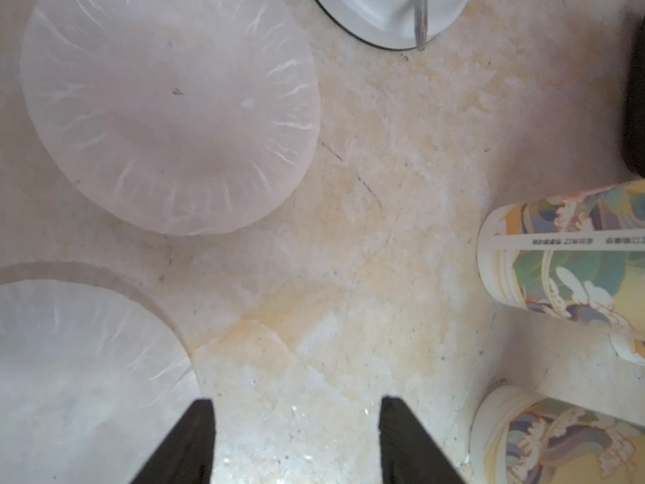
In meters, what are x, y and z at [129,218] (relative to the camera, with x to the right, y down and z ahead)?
(-0.075, -0.009, 0.130)

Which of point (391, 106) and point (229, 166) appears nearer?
point (229, 166)

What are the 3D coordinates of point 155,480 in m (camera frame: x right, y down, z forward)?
(-0.032, 0.042, 0.067)

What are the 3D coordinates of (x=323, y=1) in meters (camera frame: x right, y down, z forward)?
(0.000, -0.114, 0.172)

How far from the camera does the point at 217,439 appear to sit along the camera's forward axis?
0.155 metres

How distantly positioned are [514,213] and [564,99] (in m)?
0.120

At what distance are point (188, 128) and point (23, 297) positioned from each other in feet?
0.279

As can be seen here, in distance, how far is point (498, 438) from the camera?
212mm

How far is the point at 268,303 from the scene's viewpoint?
16.5cm

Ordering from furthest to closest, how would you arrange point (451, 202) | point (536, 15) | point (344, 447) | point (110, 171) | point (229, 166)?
point (536, 15) → point (451, 202) → point (344, 447) → point (229, 166) → point (110, 171)

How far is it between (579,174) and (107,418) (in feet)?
1.064

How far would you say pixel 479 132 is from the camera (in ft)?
0.748

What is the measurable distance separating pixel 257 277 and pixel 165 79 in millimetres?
91

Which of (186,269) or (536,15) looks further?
(536,15)

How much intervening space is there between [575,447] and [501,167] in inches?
5.78

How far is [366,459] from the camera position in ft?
0.620

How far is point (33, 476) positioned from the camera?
12.4 cm

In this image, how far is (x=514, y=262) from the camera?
0.663 ft

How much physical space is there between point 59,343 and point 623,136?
397 mm

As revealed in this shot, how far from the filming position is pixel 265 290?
0.164 meters

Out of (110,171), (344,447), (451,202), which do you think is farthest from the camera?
(451,202)

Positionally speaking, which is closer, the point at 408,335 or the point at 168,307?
the point at 168,307

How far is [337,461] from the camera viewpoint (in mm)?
181
